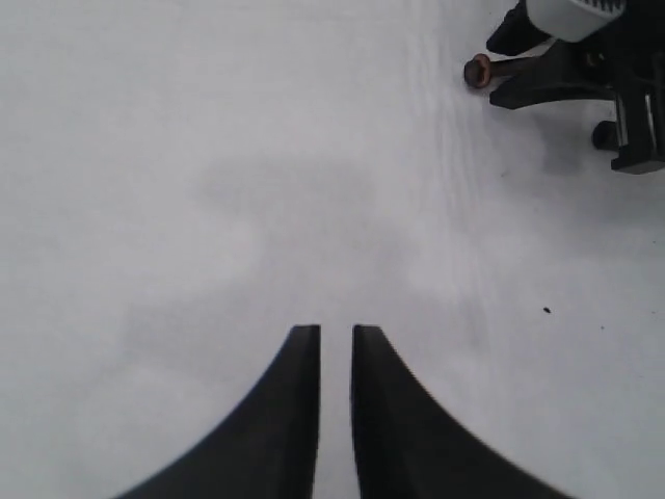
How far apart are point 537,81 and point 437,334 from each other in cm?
14.7

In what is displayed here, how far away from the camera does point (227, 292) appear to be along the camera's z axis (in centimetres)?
26.1

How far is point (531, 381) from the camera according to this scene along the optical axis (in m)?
0.27

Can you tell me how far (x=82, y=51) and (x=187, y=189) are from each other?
10.5 cm

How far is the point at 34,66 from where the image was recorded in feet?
0.94

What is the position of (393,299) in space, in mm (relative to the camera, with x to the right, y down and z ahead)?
(32, 39, 274)

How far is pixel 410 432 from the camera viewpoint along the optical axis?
7.4 cm

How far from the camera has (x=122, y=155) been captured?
0.912 feet

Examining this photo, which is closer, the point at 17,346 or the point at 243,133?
the point at 17,346

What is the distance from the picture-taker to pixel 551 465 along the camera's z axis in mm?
257

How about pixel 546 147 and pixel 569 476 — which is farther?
pixel 546 147

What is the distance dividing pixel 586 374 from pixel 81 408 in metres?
0.25

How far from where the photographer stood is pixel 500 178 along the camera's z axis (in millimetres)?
313

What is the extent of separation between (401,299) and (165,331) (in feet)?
0.40

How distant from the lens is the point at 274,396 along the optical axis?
0.08m

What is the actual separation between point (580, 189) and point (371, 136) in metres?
0.13

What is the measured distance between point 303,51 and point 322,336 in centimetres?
17.6

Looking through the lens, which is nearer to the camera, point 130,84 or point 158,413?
point 158,413

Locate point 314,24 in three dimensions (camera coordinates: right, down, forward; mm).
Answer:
(-12, -130, 329)

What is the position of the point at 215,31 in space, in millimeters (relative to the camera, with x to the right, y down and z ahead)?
(-72, -120, 316)

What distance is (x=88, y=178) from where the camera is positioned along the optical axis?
0.27 metres
